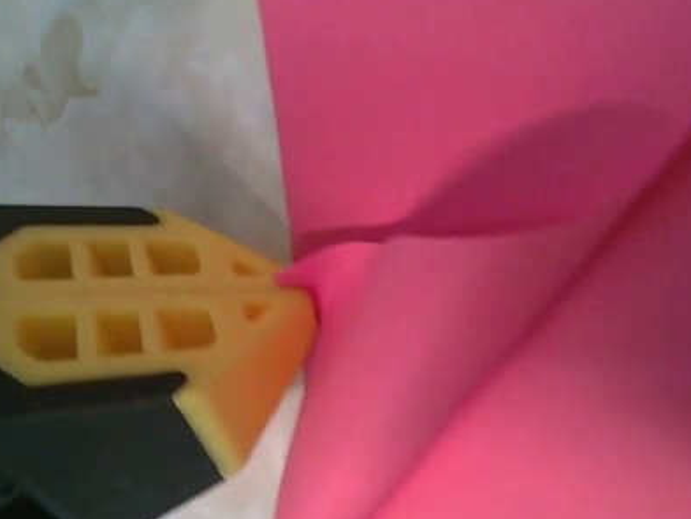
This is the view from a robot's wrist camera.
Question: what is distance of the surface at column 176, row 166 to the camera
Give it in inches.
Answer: ~7.3 inches

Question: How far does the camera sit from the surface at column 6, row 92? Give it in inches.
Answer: ~9.6 inches

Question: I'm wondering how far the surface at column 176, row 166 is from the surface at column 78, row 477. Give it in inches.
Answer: ~3.5 inches

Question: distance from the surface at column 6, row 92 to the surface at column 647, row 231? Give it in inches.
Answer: ~8.5 inches

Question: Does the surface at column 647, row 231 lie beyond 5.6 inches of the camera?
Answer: no

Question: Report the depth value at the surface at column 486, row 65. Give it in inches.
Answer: ~4.8 inches

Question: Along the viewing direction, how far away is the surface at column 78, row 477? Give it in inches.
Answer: ~4.7 inches

